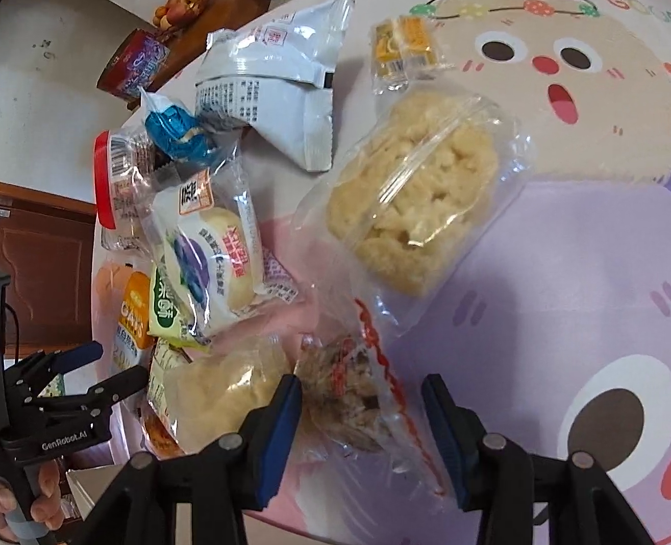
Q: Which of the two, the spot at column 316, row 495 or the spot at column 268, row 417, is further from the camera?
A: The spot at column 316, row 495
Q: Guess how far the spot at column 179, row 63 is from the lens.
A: 69.5 cm
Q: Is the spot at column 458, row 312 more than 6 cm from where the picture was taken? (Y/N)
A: Y
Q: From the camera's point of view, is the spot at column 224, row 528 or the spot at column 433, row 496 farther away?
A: The spot at column 433, row 496
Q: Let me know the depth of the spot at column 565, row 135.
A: 10.2 cm
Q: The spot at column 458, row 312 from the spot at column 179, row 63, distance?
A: 101.7 cm
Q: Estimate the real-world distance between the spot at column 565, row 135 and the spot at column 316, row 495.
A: 21.9 cm
